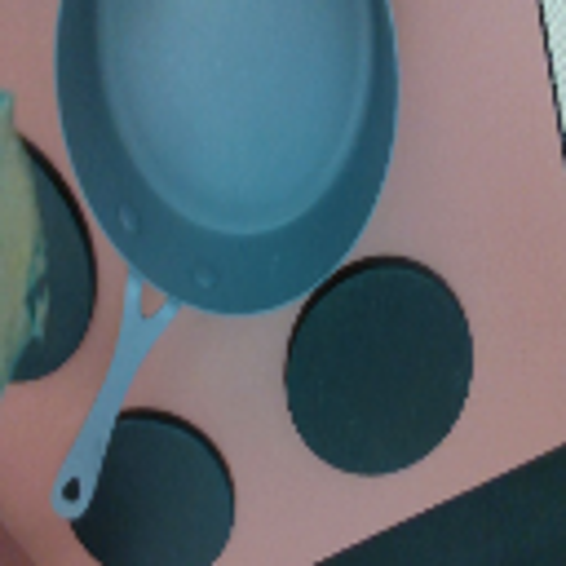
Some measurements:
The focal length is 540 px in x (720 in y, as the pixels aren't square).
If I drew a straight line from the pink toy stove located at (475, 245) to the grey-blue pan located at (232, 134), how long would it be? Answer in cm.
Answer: 13.0
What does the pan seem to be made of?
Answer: It seems to be made of metal with a matte coating.
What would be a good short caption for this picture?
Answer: Pan on a pink stovetop
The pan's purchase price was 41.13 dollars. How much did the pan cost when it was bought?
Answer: 41.13 dollars
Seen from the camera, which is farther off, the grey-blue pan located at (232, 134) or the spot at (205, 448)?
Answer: spot at (205, 448)
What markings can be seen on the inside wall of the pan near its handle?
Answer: There are two small round bumps that look like rivets.
